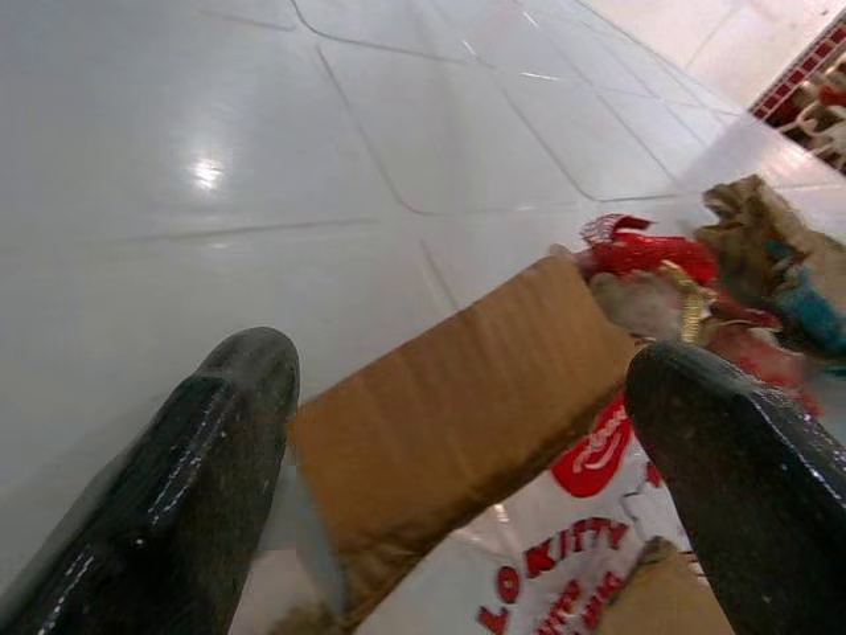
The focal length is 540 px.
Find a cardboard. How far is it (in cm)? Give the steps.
Pixel: (451, 422)
Opposite edges: (388, 355), (505, 497)
Span in the image = sqrt((505 - 388)^2 + (497 - 355)^2) = 184 px
Real span: about 3.7 cm
Distance from the camera = focal length * real span / span in the image = 540 * 3.7 / 184 = 10.9 cm
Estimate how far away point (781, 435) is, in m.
0.07
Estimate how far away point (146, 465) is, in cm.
6.2
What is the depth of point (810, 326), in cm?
21.8
